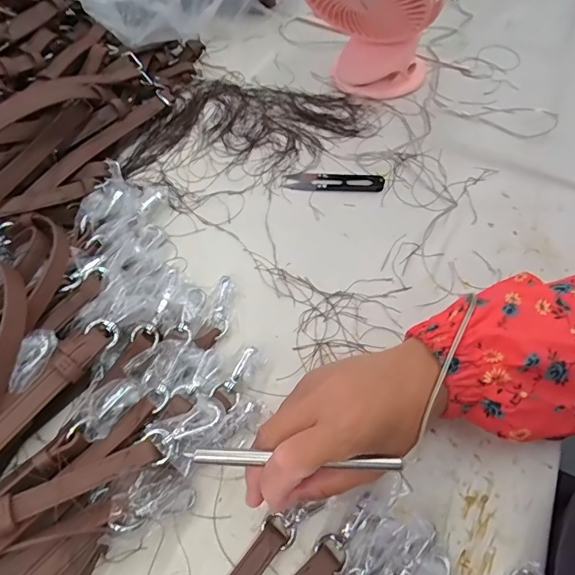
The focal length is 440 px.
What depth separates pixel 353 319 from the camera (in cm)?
37.8

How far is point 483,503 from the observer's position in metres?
0.30

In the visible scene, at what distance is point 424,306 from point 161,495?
0.25 meters

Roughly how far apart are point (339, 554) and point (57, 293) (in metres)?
0.27

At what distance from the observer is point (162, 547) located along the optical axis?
0.949 ft

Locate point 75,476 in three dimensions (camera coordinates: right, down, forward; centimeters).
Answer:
(-13.3, 11.9, 27.5)

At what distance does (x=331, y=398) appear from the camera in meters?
0.26

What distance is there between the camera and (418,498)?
30.0cm

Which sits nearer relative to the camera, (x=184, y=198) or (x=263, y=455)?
(x=263, y=455)

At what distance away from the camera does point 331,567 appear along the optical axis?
10.96 inches

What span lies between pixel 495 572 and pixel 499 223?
0.976 feet

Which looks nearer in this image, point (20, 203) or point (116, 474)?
point (116, 474)

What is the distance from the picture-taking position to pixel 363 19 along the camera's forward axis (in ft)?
1.50

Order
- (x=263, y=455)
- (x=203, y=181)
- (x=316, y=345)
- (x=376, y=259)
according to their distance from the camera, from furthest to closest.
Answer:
(x=203, y=181) → (x=376, y=259) → (x=316, y=345) → (x=263, y=455)

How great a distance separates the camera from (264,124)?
1.598 ft

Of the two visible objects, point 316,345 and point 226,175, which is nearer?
point 316,345

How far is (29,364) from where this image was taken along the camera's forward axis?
303mm

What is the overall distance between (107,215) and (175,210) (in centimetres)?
6.3

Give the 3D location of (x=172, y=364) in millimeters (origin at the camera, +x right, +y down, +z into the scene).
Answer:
(-88, 59, 337)

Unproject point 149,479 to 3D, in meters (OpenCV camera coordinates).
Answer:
(-0.090, 0.126, 0.288)

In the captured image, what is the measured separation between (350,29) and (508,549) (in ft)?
1.65

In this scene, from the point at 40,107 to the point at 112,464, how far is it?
323 millimetres

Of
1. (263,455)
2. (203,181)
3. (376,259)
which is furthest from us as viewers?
(203,181)
